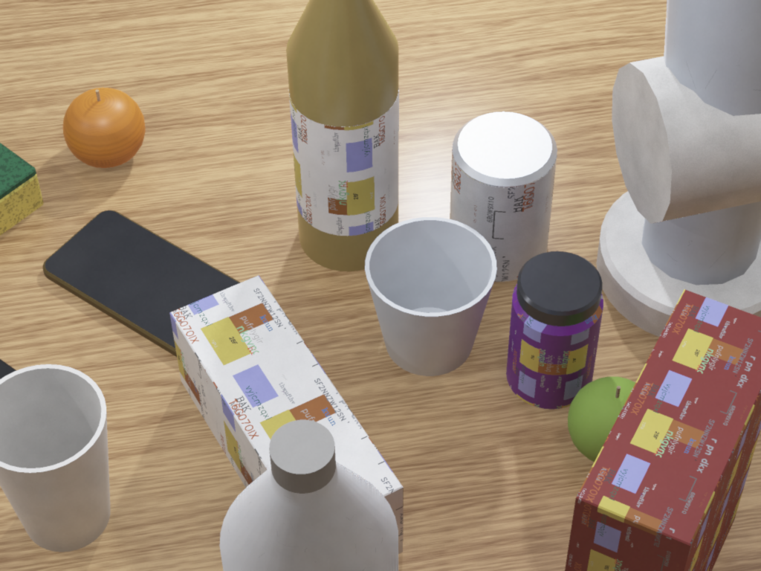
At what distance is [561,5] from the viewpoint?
4.662 feet

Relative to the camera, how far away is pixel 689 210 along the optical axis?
108.3 centimetres

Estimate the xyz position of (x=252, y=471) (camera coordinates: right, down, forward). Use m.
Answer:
(-0.083, 0.120, 1.063)

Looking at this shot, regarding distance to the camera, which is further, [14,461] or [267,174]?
[267,174]

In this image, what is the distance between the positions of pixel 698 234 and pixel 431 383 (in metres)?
0.212

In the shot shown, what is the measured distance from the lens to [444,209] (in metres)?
1.267

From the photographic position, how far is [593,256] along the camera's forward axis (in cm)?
123.4

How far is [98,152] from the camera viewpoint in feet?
4.142

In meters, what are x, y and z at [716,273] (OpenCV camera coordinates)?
(0.237, -0.009, 1.161)

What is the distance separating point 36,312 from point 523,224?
361mm

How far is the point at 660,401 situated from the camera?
89.7cm

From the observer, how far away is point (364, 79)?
108.6 centimetres

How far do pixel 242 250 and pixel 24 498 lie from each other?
0.986 ft

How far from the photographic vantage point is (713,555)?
102.2cm

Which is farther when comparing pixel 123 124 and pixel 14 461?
pixel 123 124

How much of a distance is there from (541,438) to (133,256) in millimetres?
336

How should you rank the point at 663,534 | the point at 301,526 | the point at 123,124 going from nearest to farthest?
the point at 301,526 → the point at 663,534 → the point at 123,124
